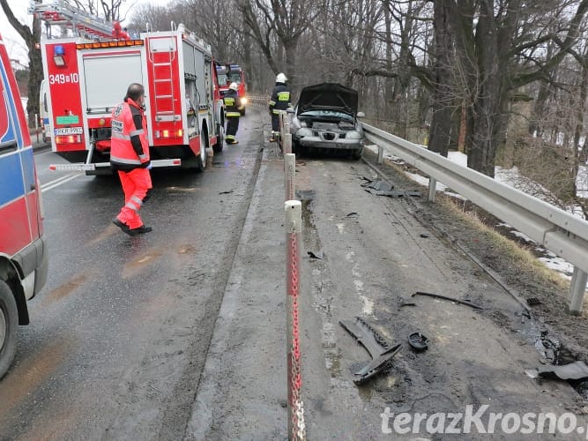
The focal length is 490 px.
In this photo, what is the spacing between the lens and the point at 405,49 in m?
16.9

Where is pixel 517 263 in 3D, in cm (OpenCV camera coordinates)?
(242, 46, 531)

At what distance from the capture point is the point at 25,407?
10.1 feet

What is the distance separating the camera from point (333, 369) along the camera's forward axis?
3305 mm

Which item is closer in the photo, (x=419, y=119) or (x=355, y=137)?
(x=355, y=137)

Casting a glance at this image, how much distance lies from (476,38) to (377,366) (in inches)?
492

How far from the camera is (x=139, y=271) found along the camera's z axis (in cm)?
533

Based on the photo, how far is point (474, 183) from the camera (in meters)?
6.42

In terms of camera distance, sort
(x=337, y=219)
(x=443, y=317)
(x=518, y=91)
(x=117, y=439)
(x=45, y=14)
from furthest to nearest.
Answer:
(x=518, y=91)
(x=45, y=14)
(x=337, y=219)
(x=443, y=317)
(x=117, y=439)

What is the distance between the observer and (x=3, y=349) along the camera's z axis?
3369 millimetres

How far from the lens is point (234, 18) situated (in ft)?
178

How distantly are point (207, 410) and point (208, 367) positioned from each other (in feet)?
1.52

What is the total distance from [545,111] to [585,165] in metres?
3.05

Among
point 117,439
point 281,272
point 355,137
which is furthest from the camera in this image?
point 355,137

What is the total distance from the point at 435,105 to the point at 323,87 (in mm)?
4198

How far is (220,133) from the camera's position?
13.8 m

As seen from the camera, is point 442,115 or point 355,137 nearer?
point 355,137

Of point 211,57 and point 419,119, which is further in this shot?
point 419,119

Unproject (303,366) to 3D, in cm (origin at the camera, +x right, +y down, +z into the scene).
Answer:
(7, 99, 332)

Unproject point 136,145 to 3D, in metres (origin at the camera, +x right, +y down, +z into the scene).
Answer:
(-2.02, -0.95, 6.23)

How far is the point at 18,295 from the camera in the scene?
364 centimetres

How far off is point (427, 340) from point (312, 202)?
440cm

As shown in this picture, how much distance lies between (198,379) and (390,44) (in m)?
17.1
